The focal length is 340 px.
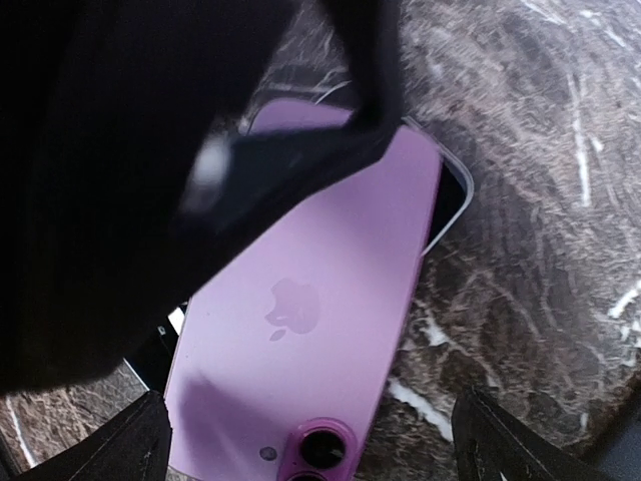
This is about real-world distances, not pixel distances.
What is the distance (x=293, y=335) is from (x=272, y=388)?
19 mm

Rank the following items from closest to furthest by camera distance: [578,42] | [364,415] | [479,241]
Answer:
1. [364,415]
2. [479,241]
3. [578,42]

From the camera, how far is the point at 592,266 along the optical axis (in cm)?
12.4

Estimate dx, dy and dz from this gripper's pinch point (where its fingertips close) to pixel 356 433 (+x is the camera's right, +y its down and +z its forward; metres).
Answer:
(0.014, 0.010, 0.006)

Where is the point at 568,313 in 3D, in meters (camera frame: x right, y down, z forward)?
(0.114, 0.032, 0.121)

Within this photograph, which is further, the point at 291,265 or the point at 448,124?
the point at 448,124

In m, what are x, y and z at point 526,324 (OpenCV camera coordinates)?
(0.089, 0.034, 0.121)

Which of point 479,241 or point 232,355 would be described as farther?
point 479,241

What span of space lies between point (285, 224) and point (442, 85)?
0.10 metres

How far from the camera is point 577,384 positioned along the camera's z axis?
0.11m

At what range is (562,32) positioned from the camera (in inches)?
5.97

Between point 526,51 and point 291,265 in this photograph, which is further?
point 526,51

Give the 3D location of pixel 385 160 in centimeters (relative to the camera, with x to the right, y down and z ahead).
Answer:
(2.6, -2.8, 11.5)

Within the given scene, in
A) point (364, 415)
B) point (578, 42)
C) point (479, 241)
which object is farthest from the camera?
point (578, 42)

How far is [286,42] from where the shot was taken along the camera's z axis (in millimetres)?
149

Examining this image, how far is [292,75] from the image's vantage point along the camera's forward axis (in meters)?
0.14

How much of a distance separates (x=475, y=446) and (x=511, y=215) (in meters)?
0.09

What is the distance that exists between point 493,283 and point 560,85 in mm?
124

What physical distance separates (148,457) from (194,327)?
0.150 feet

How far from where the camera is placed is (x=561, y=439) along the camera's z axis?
10.9 centimetres

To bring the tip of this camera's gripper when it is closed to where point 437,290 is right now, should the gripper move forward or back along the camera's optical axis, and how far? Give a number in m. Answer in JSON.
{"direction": "forward", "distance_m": 0.031}

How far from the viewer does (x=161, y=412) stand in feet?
0.30

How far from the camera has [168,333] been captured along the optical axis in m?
0.12

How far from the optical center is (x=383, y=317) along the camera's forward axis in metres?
0.11

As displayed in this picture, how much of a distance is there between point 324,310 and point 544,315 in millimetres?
97

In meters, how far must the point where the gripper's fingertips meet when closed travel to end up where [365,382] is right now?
0.02

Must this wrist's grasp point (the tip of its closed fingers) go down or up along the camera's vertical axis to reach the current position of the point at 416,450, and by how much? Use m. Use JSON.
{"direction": "down", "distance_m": 0.030}
